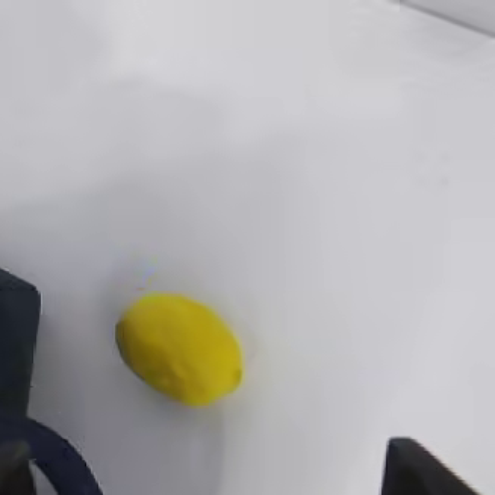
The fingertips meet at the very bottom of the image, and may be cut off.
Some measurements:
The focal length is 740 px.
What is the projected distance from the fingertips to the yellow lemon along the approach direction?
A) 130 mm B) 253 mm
B)
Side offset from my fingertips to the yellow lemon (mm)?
left 8 mm
